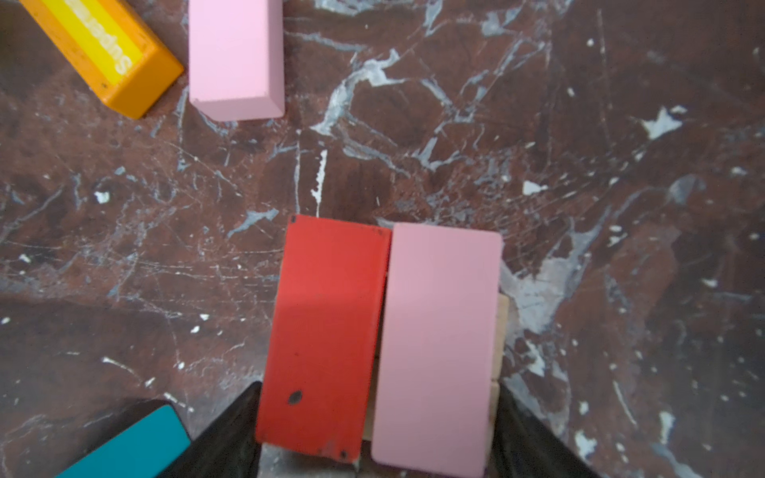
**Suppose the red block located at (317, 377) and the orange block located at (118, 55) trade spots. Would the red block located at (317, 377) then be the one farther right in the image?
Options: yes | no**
no

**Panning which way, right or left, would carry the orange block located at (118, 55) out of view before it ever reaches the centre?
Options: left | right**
right

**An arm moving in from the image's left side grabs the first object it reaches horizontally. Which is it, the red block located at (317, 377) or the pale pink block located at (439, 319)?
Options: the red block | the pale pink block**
the red block

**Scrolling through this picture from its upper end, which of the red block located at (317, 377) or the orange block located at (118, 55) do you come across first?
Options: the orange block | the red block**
the orange block

